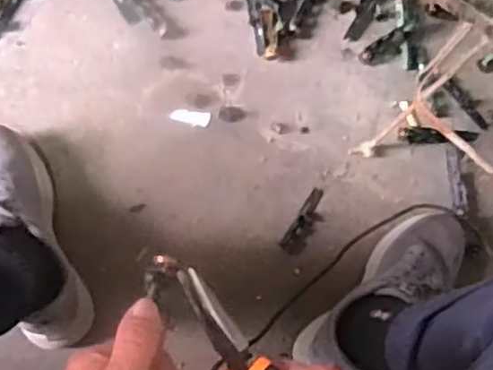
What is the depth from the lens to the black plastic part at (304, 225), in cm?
89.1
